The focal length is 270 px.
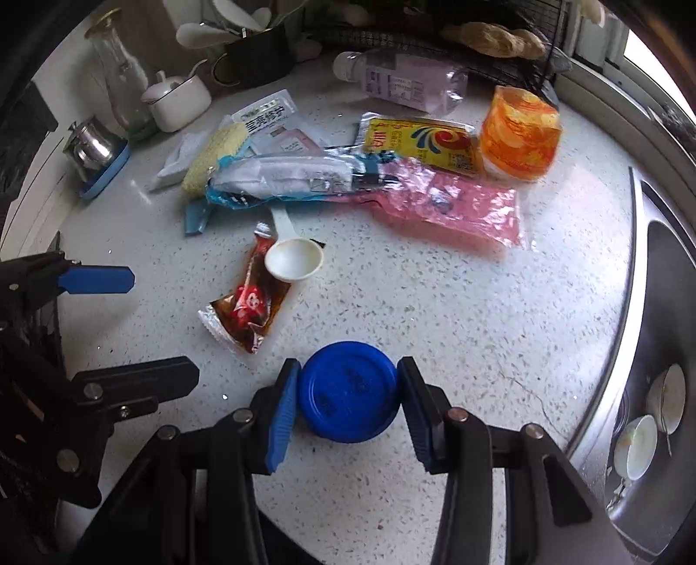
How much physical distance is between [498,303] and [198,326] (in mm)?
205

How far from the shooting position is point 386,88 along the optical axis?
19.9 centimetres

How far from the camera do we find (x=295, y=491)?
0.123 m

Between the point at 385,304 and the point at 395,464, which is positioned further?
the point at 385,304

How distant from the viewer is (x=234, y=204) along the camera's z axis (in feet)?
0.561

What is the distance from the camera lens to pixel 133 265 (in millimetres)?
204

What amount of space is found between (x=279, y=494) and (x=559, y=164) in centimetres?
36.8

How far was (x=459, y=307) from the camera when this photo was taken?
14.9cm

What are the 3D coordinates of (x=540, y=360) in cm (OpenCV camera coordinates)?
(11.8, 4.0, 12.9)

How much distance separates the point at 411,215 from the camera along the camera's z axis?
0.530 feet

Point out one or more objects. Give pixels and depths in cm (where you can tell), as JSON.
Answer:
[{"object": "clear bottle", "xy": [404, 80]}, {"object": "sachet", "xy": [250, 304], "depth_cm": 15.0}, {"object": "orange plastic cup", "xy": [520, 139], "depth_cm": 13.6}, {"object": "lid", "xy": [348, 401], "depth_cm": 10.6}]

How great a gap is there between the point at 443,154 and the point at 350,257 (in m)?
0.122

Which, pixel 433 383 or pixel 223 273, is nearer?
pixel 433 383

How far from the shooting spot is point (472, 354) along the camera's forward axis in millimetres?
138

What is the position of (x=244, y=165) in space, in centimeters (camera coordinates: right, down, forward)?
(-7.8, -9.7, 16.8)

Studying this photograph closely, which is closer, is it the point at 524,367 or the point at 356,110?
the point at 524,367

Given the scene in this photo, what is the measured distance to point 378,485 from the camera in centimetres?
11.9

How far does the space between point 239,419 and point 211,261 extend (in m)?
0.153
